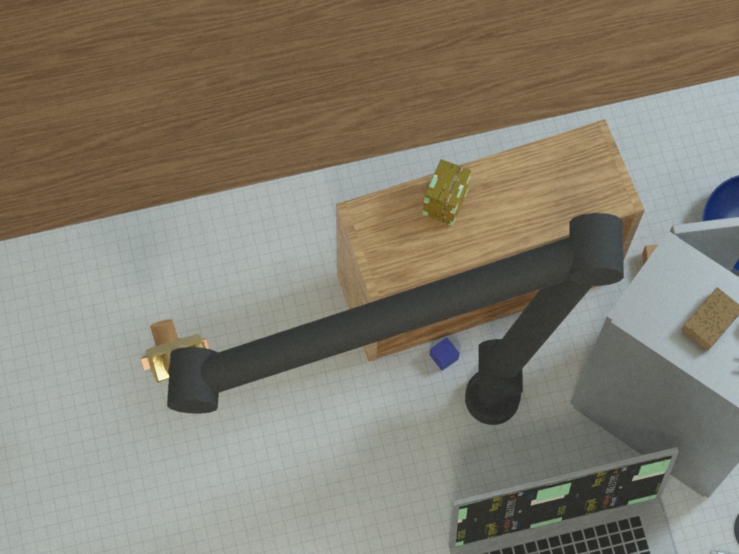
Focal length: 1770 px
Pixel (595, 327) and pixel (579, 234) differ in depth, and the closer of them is pixel (579, 234).
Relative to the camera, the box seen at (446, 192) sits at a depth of 8 feet.
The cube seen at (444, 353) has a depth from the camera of 9 feet.
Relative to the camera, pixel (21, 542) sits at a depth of 9 feet.
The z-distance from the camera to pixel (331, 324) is 8 feet.
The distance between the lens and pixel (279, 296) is 10 feet.
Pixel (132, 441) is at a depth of 9 feet.
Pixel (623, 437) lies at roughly 9 feet from the camera.
